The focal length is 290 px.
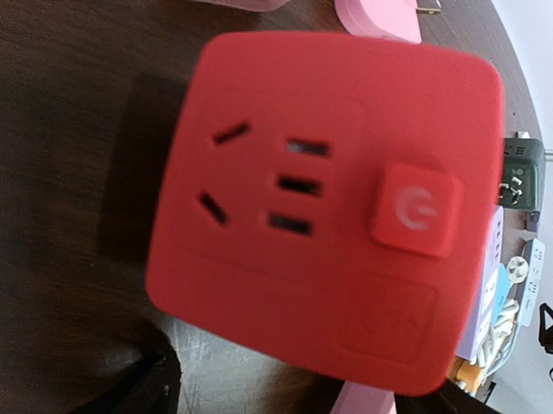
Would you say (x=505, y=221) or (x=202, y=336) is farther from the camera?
(x=505, y=221)

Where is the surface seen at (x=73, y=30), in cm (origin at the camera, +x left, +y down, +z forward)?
(6.5, -5.8, 6.1)

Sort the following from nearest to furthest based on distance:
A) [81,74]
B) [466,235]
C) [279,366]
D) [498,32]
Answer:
[466,235]
[81,74]
[279,366]
[498,32]

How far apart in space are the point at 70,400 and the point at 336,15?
0.200 meters

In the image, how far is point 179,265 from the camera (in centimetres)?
6.2

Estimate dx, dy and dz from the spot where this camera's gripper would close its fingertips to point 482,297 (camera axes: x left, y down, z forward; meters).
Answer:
(-0.168, 0.017, 0.108)

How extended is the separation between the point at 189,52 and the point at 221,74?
39 mm

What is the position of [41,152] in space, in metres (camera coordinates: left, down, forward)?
(0.071, -0.019, 0.064)

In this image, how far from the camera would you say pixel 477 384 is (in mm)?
293

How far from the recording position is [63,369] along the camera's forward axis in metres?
0.072

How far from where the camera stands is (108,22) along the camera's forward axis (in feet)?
0.220

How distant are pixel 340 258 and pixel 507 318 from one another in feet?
1.274

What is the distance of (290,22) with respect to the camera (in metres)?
0.103

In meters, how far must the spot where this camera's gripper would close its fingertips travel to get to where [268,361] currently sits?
0.032

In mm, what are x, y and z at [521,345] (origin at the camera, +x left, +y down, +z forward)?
(-657, 360, 562)

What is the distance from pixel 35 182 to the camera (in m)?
0.064

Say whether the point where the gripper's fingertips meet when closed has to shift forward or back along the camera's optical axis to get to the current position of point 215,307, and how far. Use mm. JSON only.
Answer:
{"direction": "back", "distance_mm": 34}

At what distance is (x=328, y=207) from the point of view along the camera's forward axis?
5.2cm

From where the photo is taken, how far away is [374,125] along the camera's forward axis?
50mm

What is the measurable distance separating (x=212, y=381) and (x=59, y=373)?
0.205 feet

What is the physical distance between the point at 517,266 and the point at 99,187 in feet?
1.396

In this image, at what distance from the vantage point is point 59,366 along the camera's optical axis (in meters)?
0.071

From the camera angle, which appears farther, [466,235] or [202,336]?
[202,336]

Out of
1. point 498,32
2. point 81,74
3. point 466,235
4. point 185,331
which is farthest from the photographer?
point 498,32

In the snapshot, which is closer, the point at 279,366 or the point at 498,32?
the point at 279,366

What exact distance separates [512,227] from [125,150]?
486 mm

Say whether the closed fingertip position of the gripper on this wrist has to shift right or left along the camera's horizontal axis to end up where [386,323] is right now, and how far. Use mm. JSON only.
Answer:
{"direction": "right", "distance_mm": 18}
